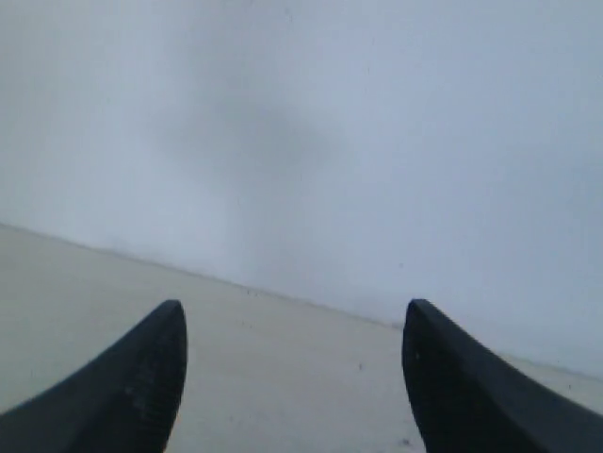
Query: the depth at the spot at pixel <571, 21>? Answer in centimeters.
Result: 31.2
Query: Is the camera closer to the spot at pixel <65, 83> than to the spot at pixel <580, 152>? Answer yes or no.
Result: no
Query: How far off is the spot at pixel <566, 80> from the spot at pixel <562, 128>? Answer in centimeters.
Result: 3.4
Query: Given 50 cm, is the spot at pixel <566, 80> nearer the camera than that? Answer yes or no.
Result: yes
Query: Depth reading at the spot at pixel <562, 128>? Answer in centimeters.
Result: 34.0
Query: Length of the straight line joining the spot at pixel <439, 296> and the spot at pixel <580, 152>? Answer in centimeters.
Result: 16.9
